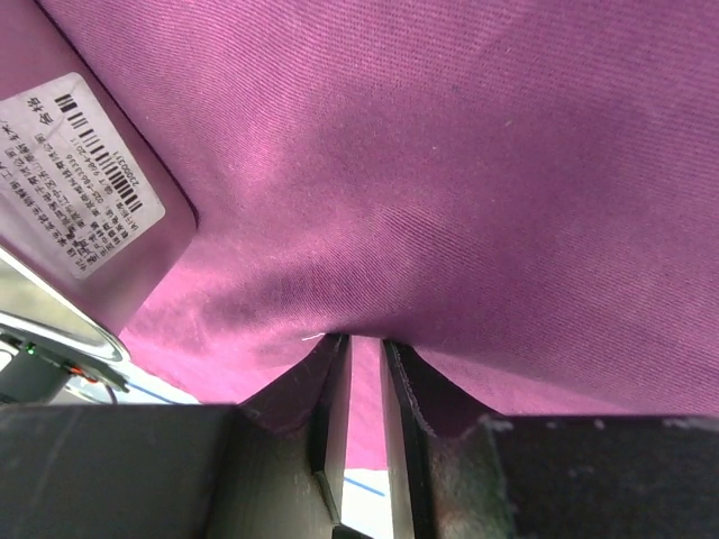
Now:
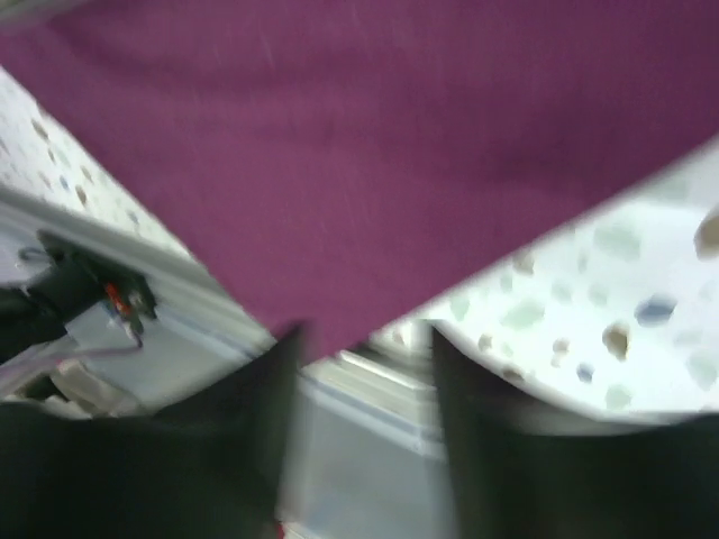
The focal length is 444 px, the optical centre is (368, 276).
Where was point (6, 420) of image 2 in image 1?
on the gripper
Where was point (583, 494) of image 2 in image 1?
on the gripper
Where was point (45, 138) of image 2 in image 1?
out of view
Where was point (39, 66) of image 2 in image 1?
out of view
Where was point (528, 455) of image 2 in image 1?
on the gripper
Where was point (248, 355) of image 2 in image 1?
hidden
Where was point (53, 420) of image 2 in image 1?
on the gripper
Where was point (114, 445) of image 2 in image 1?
on the gripper
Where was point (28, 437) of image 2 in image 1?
on the gripper
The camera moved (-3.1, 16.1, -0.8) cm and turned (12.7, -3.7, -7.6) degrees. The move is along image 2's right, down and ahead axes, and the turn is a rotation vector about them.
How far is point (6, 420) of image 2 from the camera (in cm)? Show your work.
In image 1: it moves with the camera, so can't triangulate
Depth ≈ 3.3 cm
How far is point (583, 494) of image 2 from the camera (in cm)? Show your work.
In image 1: it moves with the camera, so can't triangulate
Depth ≈ 3.5 cm
